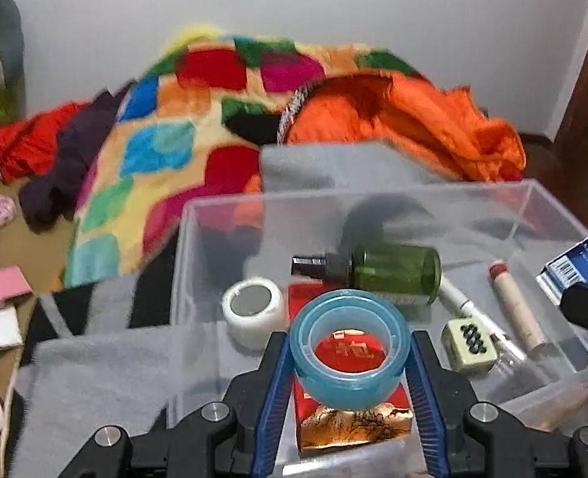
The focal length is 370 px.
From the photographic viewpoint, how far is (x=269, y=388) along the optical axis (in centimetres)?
8.8

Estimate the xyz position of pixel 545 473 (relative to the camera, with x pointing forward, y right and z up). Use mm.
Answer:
(52, 50, -50)

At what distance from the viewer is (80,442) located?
0.160 metres

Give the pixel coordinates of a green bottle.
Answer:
(388, 268)

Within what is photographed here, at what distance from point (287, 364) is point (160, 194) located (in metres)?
0.445

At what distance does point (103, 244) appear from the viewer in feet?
1.447

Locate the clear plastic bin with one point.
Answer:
[526, 201]

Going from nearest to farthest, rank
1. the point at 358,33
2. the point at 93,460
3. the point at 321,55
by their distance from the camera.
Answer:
1. the point at 93,460
2. the point at 321,55
3. the point at 358,33

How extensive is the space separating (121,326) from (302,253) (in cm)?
13.9

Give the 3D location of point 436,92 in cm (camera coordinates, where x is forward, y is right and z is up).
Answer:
(52.7, 22.2, 23.9)

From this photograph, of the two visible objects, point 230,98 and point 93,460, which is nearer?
point 93,460

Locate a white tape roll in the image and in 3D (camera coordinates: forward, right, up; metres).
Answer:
(254, 312), at (0.221, -0.025, -0.044)

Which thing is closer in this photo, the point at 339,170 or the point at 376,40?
the point at 339,170

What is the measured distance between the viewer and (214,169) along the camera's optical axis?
20.57 inches

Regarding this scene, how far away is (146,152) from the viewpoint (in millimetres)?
569

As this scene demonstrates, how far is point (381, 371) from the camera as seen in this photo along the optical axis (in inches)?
4.06

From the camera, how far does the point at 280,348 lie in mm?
107

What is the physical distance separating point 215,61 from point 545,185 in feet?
6.081

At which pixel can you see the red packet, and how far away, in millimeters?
(351, 430), 152 millimeters

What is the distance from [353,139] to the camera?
48.8cm

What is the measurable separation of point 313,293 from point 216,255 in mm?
70
